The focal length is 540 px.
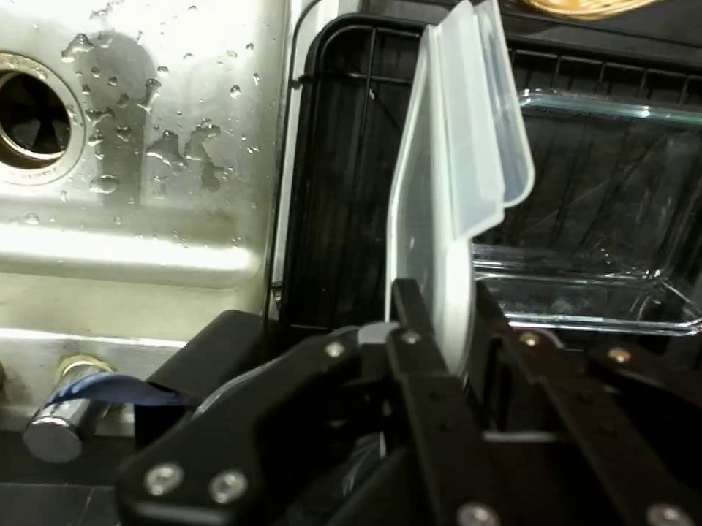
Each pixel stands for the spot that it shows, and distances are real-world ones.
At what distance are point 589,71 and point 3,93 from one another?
489mm

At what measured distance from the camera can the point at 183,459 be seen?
86mm

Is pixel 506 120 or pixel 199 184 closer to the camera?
pixel 506 120

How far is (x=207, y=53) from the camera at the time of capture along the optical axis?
0.455m

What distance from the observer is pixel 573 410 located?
9.4cm

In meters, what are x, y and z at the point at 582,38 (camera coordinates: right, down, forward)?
(0.137, -0.133, 0.318)

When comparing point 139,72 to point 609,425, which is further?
point 139,72

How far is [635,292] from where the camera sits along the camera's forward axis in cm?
36.9

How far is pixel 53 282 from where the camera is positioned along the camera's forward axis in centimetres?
48.9

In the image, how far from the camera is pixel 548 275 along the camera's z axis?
14.32 inches

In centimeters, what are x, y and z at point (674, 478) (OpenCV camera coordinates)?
(4.6, 3.1, 7.6)

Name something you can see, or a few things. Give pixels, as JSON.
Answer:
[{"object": "clear rectangular glass dish", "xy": [632, 219]}]

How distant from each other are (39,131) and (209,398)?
1.240ft

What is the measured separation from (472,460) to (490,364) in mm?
58

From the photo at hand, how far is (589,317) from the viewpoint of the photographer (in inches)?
12.84

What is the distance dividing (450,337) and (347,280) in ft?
0.720

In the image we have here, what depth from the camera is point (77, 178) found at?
0.494 m

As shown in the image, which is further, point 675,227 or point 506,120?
point 675,227
